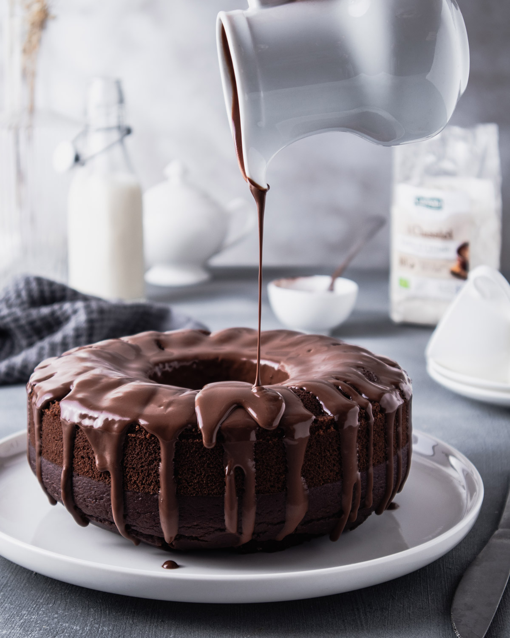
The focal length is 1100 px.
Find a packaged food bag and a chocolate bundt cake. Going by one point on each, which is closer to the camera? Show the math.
Packaged food bag: at (443, 219), depth: about 108.2 cm
Chocolate bundt cake: at (222, 436), depth: about 69.0 cm
Comparison: 69.0 < 108.2
Answer: chocolate bundt cake
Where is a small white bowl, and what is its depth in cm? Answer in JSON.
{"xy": [312, 302], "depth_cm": 108.0}
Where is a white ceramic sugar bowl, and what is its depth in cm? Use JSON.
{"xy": [187, 228], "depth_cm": 126.4}
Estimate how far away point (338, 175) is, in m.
1.44
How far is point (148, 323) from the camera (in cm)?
105.5
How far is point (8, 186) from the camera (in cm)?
122.8
